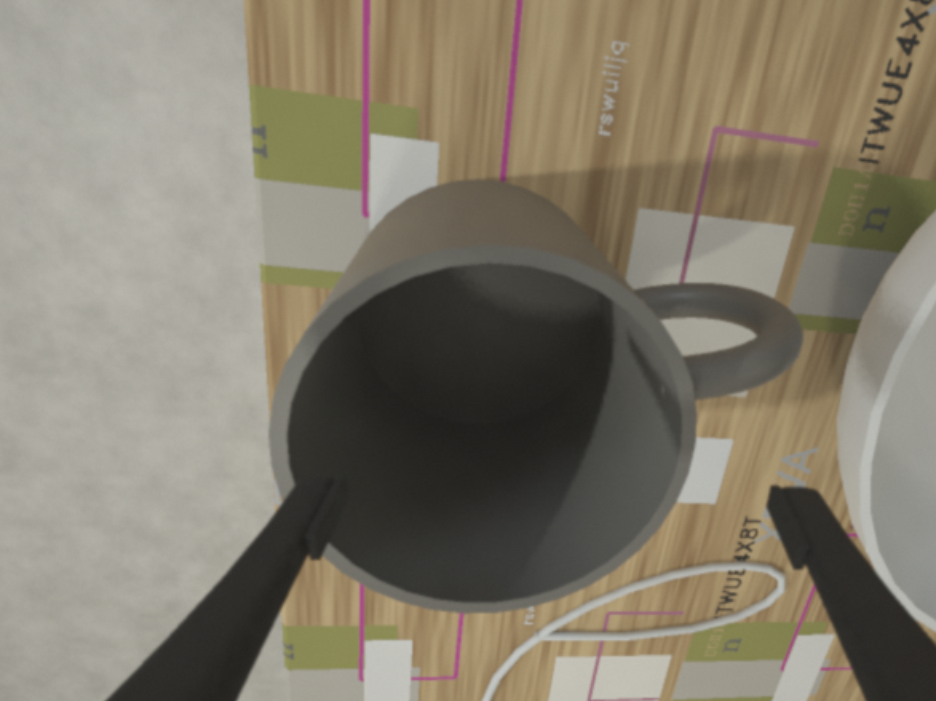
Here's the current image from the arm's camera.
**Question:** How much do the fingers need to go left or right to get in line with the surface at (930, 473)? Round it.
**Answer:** right 5 in

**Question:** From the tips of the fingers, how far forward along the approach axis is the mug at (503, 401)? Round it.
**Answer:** 4 in

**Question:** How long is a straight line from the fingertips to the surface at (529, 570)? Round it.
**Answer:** 2 in

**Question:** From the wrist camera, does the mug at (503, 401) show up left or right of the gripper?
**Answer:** left

